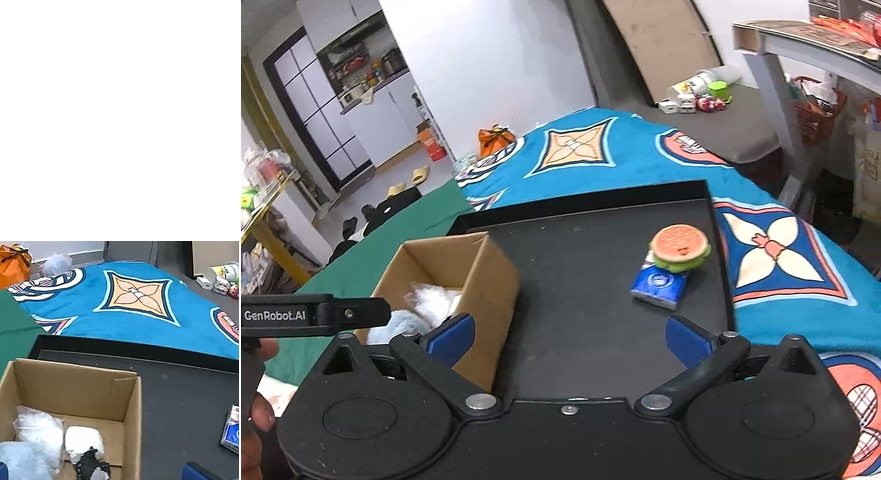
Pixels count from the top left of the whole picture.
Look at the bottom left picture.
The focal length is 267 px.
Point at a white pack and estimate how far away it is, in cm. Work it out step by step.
Pixel: (85, 442)
Edge pixels: (65, 446), (102, 440)
Apparent size = sqrt((102 - 65)^2 + (446 - 440)^2) = 37 px
Physical size ≈ 4.7 cm
Depth = focal length * physical size / apparent size = 267 * 4.7 / 37 = 33.9 cm
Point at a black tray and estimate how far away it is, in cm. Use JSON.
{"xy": [191, 398], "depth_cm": 41.8}
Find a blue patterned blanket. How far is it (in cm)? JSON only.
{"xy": [135, 305], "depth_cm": 57.6}
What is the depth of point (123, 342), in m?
0.443
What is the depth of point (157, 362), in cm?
46.1
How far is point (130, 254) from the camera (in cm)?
148.5
